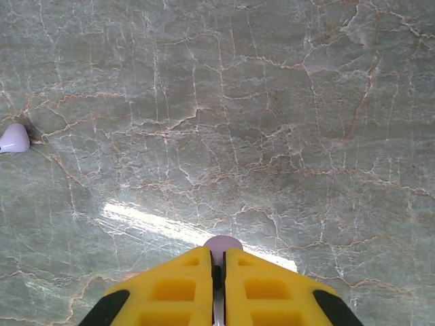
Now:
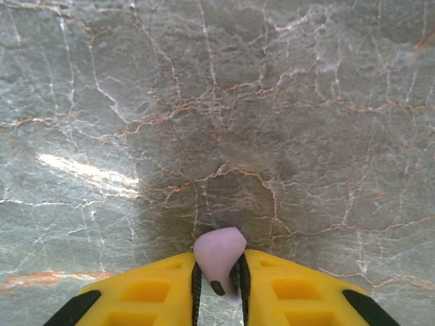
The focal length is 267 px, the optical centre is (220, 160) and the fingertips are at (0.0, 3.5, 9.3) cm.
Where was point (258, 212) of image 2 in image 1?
[266, 234]
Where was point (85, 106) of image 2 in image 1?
[173, 177]
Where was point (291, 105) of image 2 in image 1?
[278, 172]
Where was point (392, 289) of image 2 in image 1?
[365, 289]
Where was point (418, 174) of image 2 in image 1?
[362, 209]
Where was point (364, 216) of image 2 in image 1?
[333, 236]
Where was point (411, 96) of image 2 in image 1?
[345, 164]
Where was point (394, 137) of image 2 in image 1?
[341, 187]
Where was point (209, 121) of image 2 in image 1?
[235, 182]
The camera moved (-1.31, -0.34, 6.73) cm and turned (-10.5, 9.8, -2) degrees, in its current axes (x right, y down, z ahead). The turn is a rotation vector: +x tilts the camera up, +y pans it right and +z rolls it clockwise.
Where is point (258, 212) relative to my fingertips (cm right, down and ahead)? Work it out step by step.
Match in image 1: (266, 234)
Lens distortion: small
With the camera's turn undone = (266, 234) rotated by (10.5, -9.8, 2) degrees = (217, 183)
Disparity in x = 217 - 258 = -41 px
Pixels from centre = 217 - 220 = -3 px
Depth = (focal length * move right - pixels from centre * move ahead) / disparity = (267 * (-1.31) - (-3) * 6.73) / (-41) = (-349.77 - (-20.19)) / (-41) = -329.58 / (-41) = 8.0 cm
Right of the camera = (x - centre x) * depth / focal length = (258 - 220) * 8.0 / 267 = 1.1 cm
Down from the camera = (y - centre y) * depth / focal length = (212 - 160) * 8.0 / 267 = 1.6 cm
From the fingertips = (right, down, depth) - fingertips = (1.1, 1.6, 8.0) - (0.0, 3.5, 9.3) = (1.1, -1.9, -1.3) cm
Would the fingertips close on that exact spot? no
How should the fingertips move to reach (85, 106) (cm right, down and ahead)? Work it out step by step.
Match in image 1: (173, 177)
Lens distortion: small
With the camera's turn undone = (173, 177) rotated by (10.5, -9.8, 2) degrees = (124, 125)
Disparity in x = 124 - 85 = 39 px
Pixels from centre = 124 - 220 = -96 px
Depth = (focal length * move right - pixels from centre * move ahead) / disparity = (267 * (-1.31) - (-96) * 6.73) / 39 = (-349.77 - (-646.08)) / 39 = 296.31 / 39 = 7.6 cm
Right of the camera = (x - centre x) * depth / focal length = (85 - 220) * 7.6 / 267 = -3.8 cm
Down from the camera = (y - centre y) * depth / focal length = (106 - 160) * 7.6 / 267 = -1.5 cm
From the fingertips = (right, down, depth) - fingertips = (-3.8, -1.5, 7.6) - (0.0, 3.5, 9.3) = (-3.8, -5.0, -1.7) cm
Would the fingertips close on that exact spot? no
